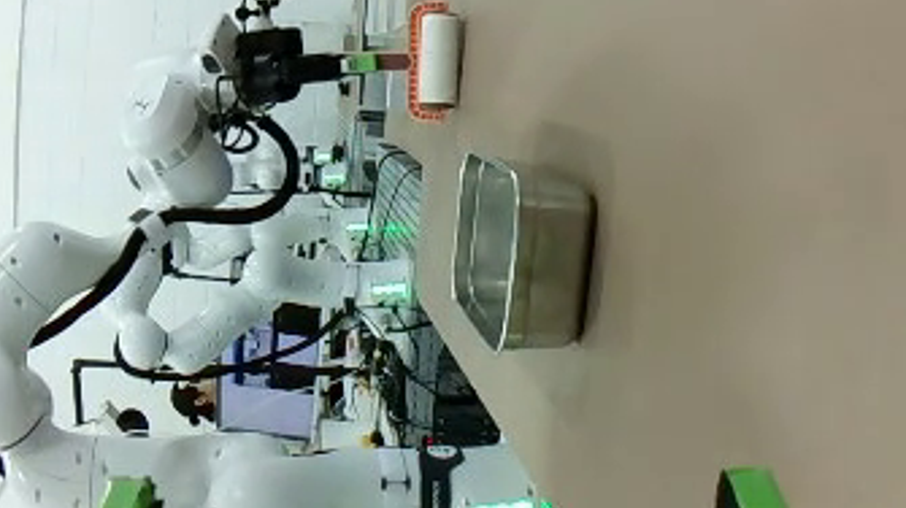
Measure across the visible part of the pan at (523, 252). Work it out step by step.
True span ≈ 11.9 cm
Edge pixels: (514, 348), (532, 165)
Span in the image = sqrt((532 - 514)^2 + (348 - 165)^2) = 184 px
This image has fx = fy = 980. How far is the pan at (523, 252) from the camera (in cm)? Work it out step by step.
Depth = focal length * true span / span in the image = 980 * 11.9 / 184 = 63.4 cm
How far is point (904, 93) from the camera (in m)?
0.329
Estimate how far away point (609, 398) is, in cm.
59.5
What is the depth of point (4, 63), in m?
4.465
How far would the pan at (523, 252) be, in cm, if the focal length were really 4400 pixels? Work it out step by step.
Depth = focal length * true span / span in the image = 4400 * 11.9 / 184 = 284.6 cm
